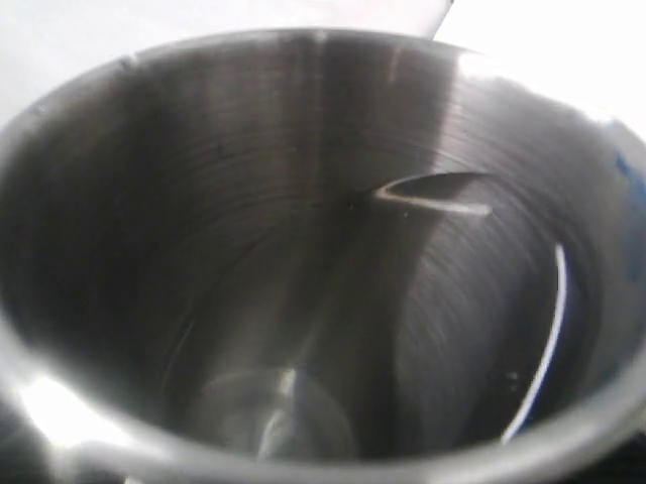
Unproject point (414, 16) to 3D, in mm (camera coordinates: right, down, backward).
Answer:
(112, -245, -603)

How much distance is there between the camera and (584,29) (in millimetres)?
429

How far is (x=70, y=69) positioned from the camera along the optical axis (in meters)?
0.360

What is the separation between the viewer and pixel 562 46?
0.434 m

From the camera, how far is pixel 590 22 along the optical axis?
16.86 inches

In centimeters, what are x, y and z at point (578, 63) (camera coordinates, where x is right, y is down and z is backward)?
(20.9, -12.7, -40.8)

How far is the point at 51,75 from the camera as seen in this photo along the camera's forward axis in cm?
35.1

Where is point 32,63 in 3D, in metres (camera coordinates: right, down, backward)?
(-0.198, -0.108, -0.345)

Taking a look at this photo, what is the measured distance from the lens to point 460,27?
1.869 feet

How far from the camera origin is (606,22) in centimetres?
41.6

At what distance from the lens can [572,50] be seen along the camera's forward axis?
42.1 centimetres

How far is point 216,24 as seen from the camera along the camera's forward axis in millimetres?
438
